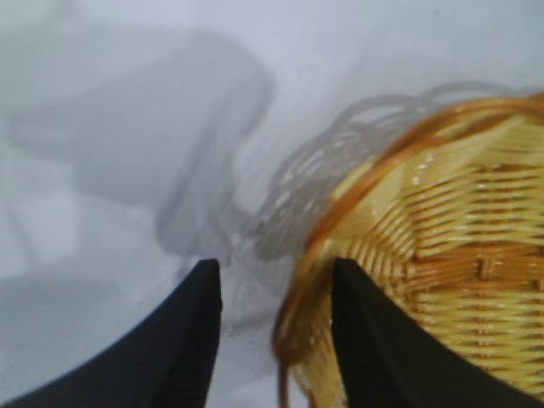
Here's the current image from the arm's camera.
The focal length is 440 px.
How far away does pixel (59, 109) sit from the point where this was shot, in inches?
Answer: ~5.7 in
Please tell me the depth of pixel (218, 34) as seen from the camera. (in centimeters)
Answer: ~14.3 cm
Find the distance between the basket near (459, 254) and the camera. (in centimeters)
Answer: ~14.6 cm
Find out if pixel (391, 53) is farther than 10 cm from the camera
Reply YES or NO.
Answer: YES
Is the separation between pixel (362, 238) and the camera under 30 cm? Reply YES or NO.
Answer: YES
